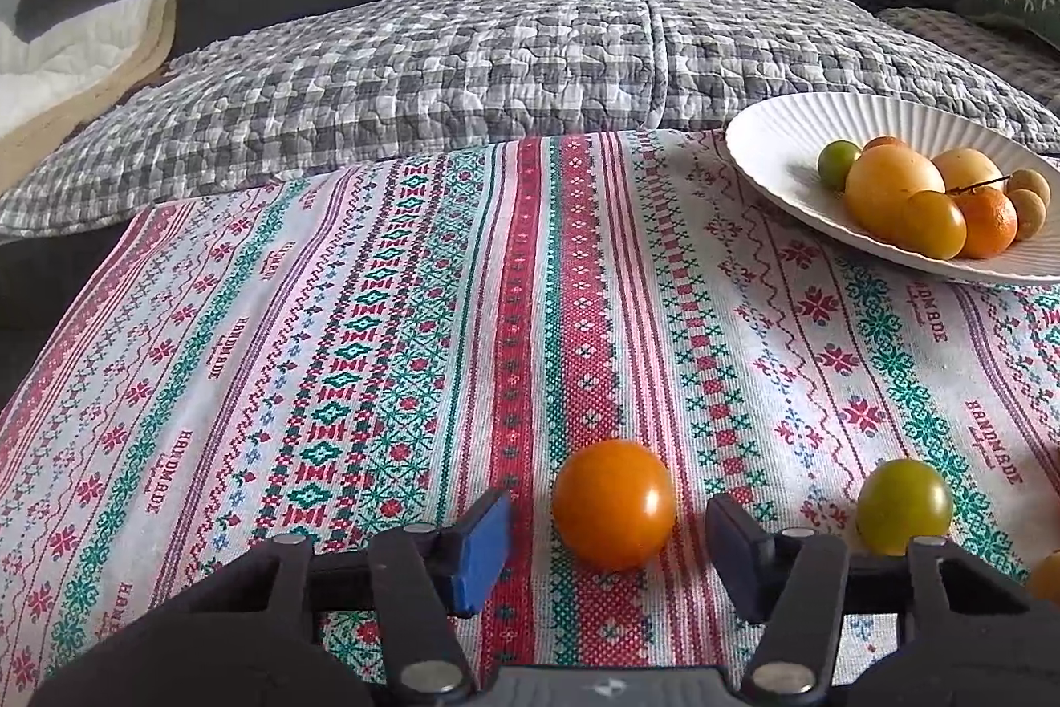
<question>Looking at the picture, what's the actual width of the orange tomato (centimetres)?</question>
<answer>about 3.2 centimeters</answer>
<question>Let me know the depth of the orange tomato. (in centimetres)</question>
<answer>about 14.3 centimeters</answer>
